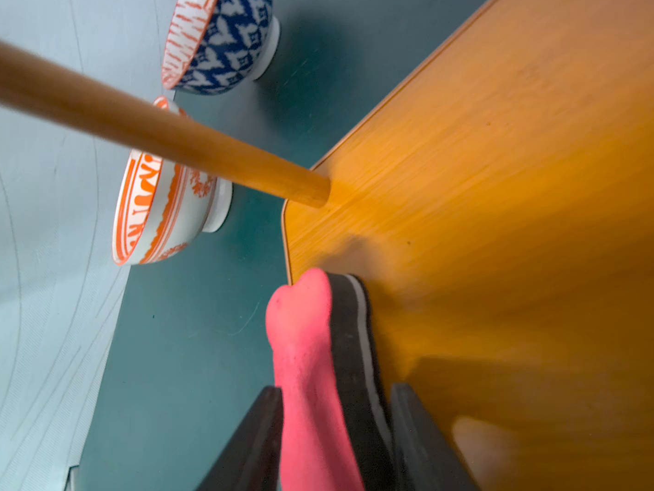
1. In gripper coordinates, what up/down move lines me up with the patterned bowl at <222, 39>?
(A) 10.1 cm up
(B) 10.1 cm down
A
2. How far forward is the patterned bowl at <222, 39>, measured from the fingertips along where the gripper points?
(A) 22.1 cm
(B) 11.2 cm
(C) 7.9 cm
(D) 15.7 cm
D
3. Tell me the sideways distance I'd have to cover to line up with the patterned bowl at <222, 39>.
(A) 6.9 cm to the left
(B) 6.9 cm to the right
A
